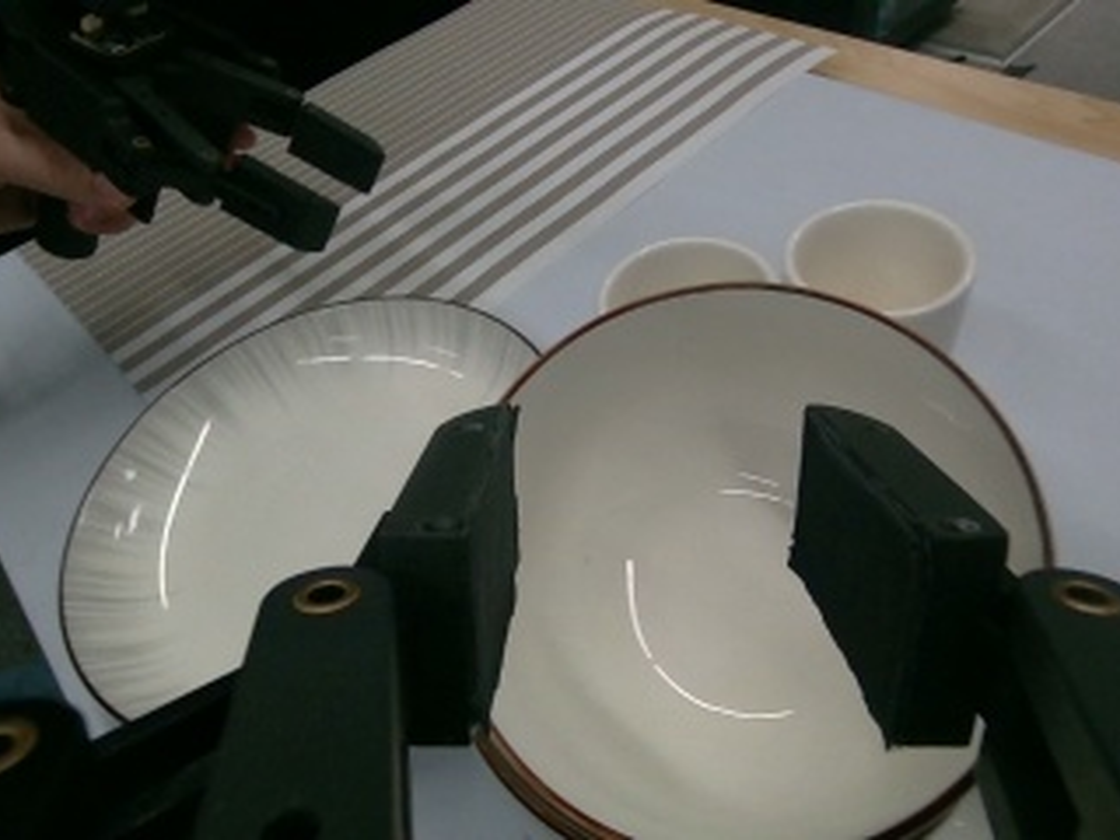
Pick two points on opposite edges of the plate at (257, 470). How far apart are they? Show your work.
Physical size ≈ 17.8 cm
Edges: (71, 646), (447, 305)
Size in the image = √((447 − 71)² + (646 − 305)²) = 508 px
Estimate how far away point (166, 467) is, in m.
0.303
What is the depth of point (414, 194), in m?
0.454
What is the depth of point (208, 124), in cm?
32.5
